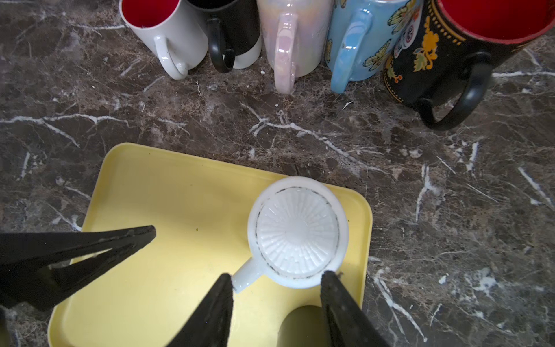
1. Which half of the frame is the better place to drop a tool that must not touch the part of the yellow tray at <191, 195>, right or left?
right
2. To set a sponge in the opposite half of the image from the part of the yellow tray at <191, 195>, should the robot put it in the right or left half?
right
